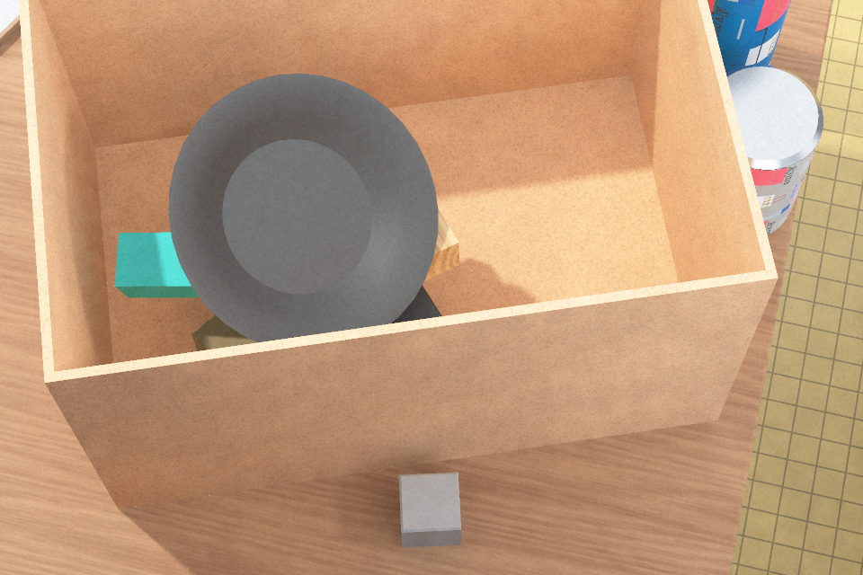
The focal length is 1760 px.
Guess how far the cube at pixel (430,509) is from the lens. (Unit: m) The cube at pixel (430,509) sits about 1.051 metres away.
please estimate depth for pixel (127,150)
(Unit: m) Roughly 1.189 metres.
What's the distance to pixel (660,281) from the camera position? (Unit: m) Maybe 1.147 metres.
Guess how far the plate at pixel (302,209) is from the lens. (Unit: m) The plate at pixel (302,209) sits about 1.014 metres away.
Work out how far pixel (501,142) is from the camera's viewpoint. (Unit: m) 1.190 metres.
Give the 3D distance separating pixel (224,57) and the cube at pixel (430,509). (Unit: m) Straight line: 0.314 metres.
i need the depth for pixel (224,57)
(Unit: m) It's 1.111 metres away.
